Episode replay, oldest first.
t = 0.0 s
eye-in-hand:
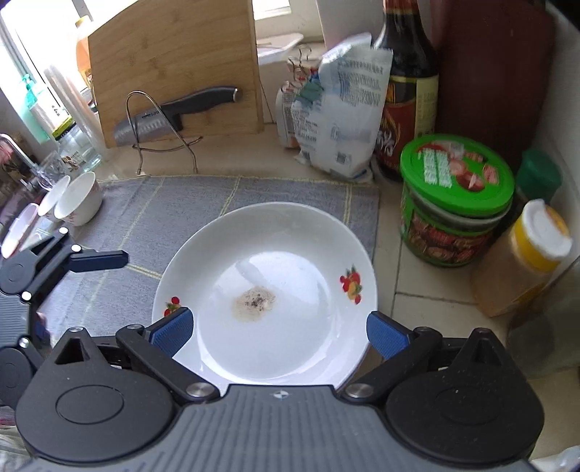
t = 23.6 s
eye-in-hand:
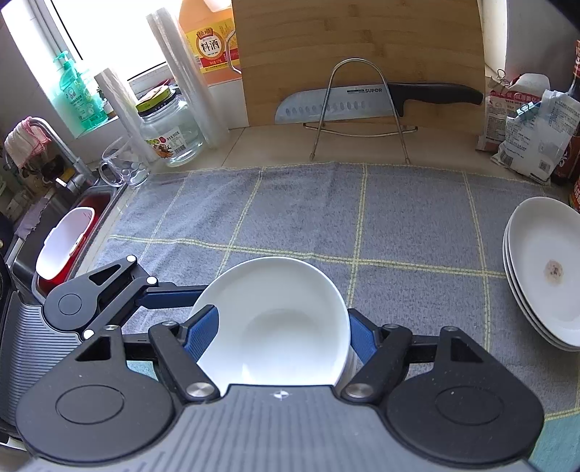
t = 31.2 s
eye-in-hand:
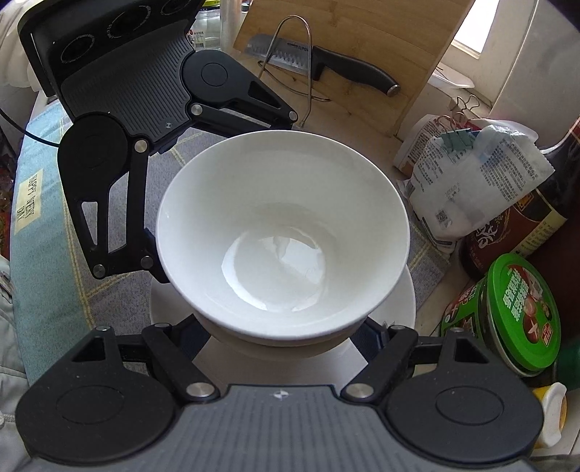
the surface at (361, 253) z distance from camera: 0.124 meters
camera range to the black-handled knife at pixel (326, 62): 0.268 meters
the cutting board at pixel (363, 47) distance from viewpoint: 0.244 meters
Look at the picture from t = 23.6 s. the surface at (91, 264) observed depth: 0.398 meters
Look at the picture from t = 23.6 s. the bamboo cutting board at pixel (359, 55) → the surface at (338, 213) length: 0.218 meters
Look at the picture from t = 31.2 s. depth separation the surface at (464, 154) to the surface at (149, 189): 0.067 meters
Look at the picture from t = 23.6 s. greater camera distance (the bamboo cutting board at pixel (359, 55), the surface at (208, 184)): the surface at (208, 184)
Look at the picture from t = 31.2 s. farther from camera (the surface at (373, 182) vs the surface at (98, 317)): the surface at (98, 317)
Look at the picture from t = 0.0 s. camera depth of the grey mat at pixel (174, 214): 0.340 meters
